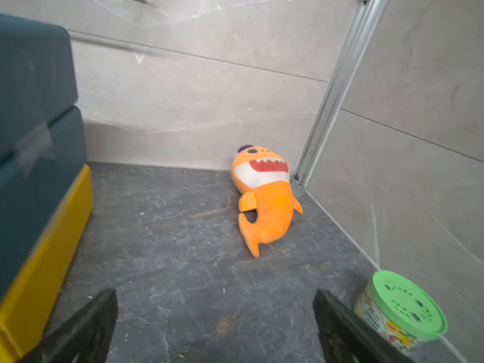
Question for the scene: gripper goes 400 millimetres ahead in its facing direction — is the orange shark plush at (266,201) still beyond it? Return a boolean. False
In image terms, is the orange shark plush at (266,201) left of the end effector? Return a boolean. False
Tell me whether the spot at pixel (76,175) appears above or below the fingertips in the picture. Above.
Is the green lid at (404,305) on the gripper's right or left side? Right.
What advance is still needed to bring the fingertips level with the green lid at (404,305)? 0.08 metres.
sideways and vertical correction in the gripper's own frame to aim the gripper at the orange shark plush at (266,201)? Right 0.07 metres, then down 0.10 metres.
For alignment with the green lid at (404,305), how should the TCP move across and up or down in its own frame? Right 0.20 metres, then down 0.13 metres.
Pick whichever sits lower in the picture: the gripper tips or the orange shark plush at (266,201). The gripper tips.
